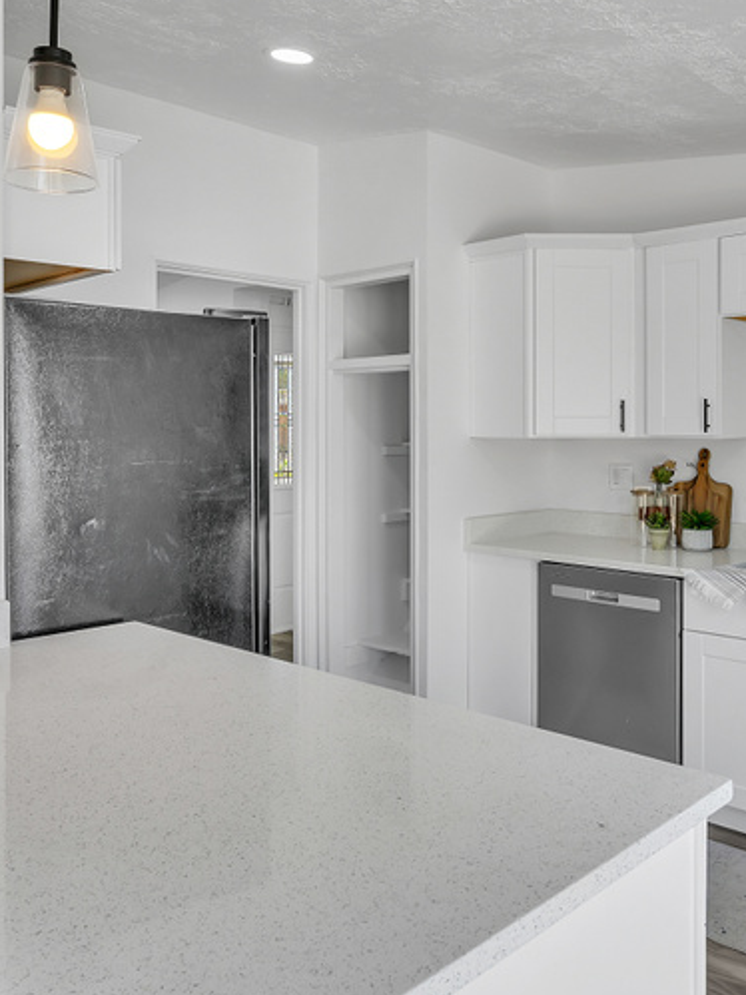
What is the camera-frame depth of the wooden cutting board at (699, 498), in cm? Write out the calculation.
Opposite edges: (703, 447), (723, 548)
Actual span across the line of sight ≈ 38.6 cm
Apparent span = sqrt((723 - 703)^2 + (548 - 447)^2) = 103 px
Focal length ≈ 1010 px
Depth = focal length * actual span / apparent span = 1010 * 38.6 / 103 = 378.5 cm
